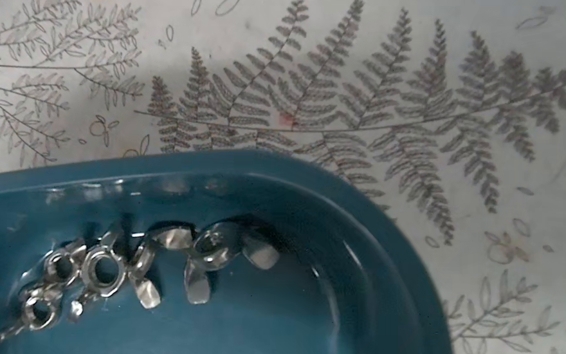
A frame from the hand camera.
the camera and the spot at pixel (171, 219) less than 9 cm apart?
no
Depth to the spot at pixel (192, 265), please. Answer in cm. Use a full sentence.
The distance from the camera to the spot at pixel (192, 265) is 15.8 cm.
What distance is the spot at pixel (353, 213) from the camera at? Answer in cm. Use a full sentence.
The spot at pixel (353, 213) lies at roughly 11.2 cm from the camera.
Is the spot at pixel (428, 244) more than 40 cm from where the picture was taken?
no
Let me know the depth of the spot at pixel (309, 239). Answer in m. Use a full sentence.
From the lens, the spot at pixel (309, 239) is about 0.163 m away.
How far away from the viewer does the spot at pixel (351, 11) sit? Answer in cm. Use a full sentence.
The spot at pixel (351, 11) has a depth from the camera of 18.7 cm.
